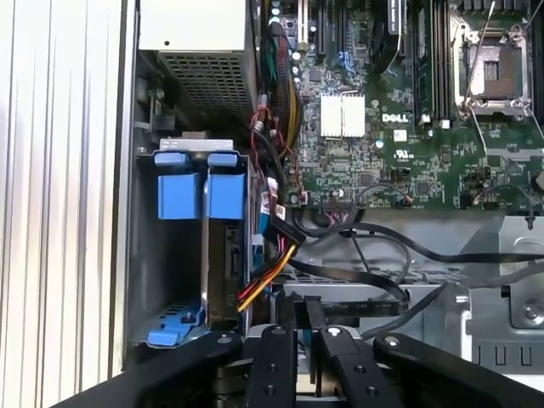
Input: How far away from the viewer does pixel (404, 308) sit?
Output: 249 mm.
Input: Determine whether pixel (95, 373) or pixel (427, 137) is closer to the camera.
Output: Pixel (95, 373).
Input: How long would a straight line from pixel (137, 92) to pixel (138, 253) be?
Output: 102 mm.
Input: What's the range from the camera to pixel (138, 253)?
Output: 216 mm.
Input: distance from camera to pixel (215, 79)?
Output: 235 mm.
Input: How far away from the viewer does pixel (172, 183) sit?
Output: 200 mm.
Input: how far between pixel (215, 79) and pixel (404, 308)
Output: 216 mm.
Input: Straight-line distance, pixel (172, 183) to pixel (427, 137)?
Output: 268 mm.
